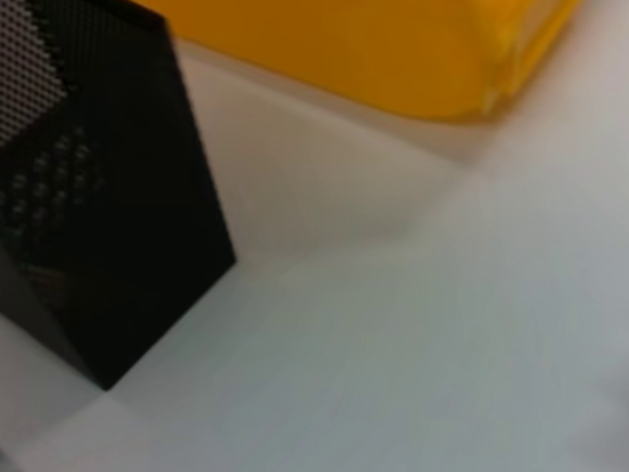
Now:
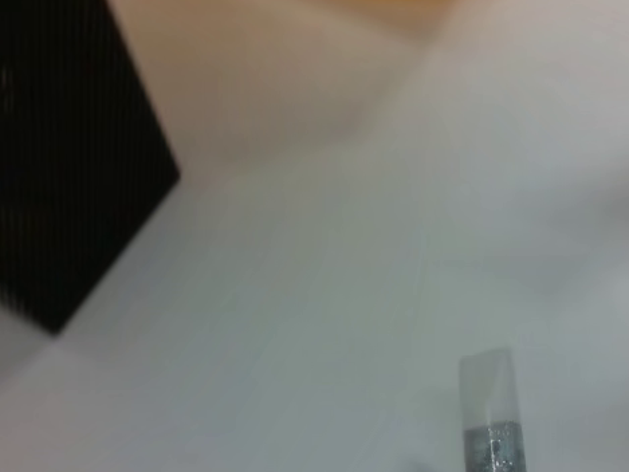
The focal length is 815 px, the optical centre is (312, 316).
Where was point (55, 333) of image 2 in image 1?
[107, 389]
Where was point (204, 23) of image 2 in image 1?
[266, 130]
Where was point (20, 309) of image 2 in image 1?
[80, 363]
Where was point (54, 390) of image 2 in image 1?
[100, 440]
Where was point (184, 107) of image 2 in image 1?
[241, 201]
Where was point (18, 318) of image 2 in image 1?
[76, 373]
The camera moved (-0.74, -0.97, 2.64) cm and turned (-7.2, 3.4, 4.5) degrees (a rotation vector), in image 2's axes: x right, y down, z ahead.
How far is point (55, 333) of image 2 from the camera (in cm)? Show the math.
In image 1: (107, 389)
Lens distortion: small
Corrected for the turn = (107, 389) rotated by (7.2, -3.4, -4.5) degrees = (58, 305)
Shift in y = 305 - 333 = -28 px
Pixels from centre = 305 - 316 = -11 px
Depth = (focal length · move down - pixels from centre · move ahead) / shift = (815 · (-0.97) - (-11) · 2.64) / (-28) = (-790.55 - (-29.04)) / (-28) = -761.51 / (-28) = 27.2 cm
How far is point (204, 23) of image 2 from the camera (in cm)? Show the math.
In image 1: (266, 130)
Lens distortion: small
Corrected for the turn = (266, 130) rotated by (7.2, -3.4, -4.5) degrees = (195, 23)
Shift in x = 195 - 204 = -9 px, too small to triangulate
Depth ≈ 31.9 cm
